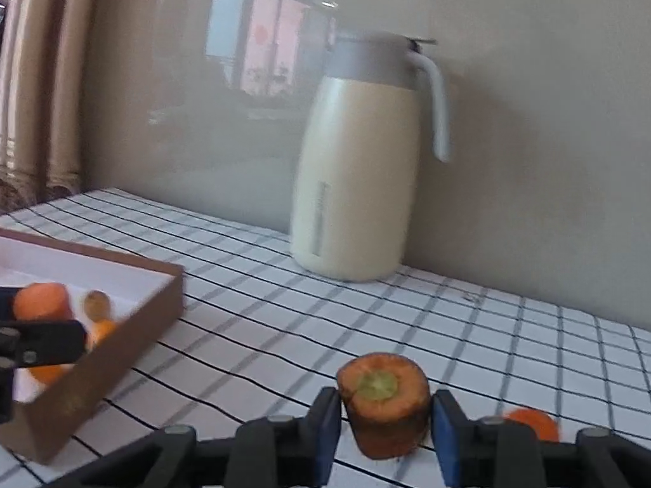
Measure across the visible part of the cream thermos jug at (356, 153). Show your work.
Actual span ≈ 12.7 cm
Opposite edges: (303, 140), (416, 169)
Span in pixels = √((416 − 303)² + (169 − 140)²) = 117 px
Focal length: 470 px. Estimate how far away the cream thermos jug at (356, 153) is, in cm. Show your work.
Depth = focal length × actual span ÷ span in pixels = 470 × 12.7 ÷ 117 = 51.0 cm
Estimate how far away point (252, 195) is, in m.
0.66
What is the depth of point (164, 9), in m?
0.61
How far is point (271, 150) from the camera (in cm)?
62.6
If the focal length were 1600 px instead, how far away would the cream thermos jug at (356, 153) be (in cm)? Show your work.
Depth = focal length × actual span ÷ span in pixels = 1600 × 12.7 ÷ 117 = 173.7 cm
